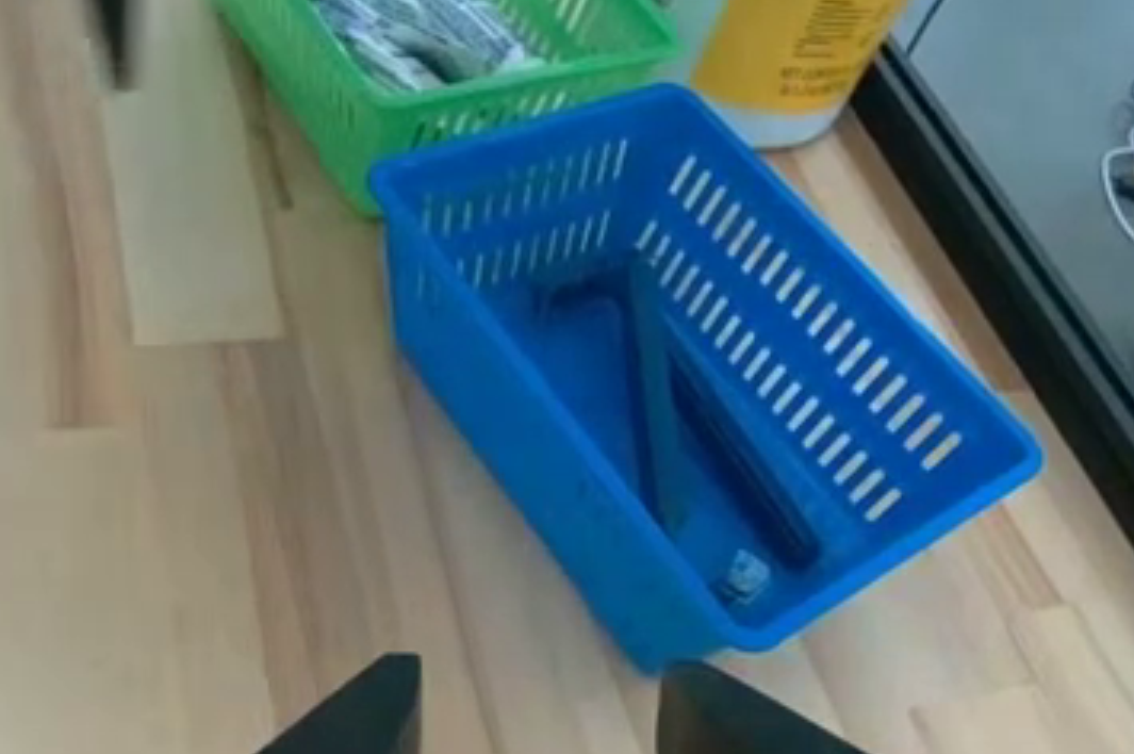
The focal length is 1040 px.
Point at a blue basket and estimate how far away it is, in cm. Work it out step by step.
Position in the image: (618, 180)
Opposite edges: (496, 474), (825, 231)
Apparent size = √((825 - 496)² + (474 - 231)²) = 409 px
True size ≈ 11.4 cm
Depth = focal length × true size / apparent size = 1040 × 11.4 / 409 = 29.0 cm
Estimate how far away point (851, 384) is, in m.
0.29
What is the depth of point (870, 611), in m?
0.29
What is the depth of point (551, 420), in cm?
23.2
